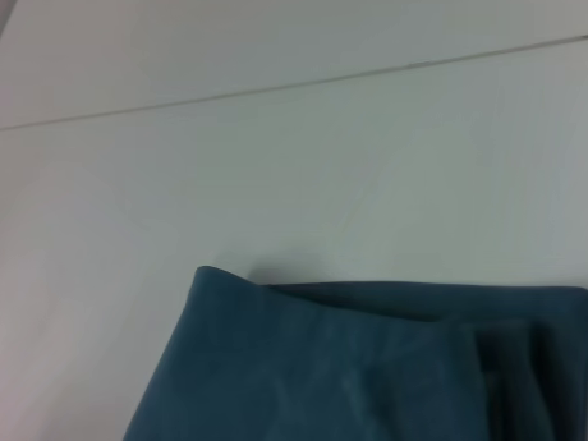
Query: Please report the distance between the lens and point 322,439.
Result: approx. 39.2 centimetres
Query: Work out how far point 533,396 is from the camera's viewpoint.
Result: approx. 33.2 centimetres
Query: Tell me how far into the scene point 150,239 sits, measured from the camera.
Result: approx. 57.7 centimetres
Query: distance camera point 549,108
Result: approx. 40.7 centimetres
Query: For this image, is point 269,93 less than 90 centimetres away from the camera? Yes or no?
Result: yes
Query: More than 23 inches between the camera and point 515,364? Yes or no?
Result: no
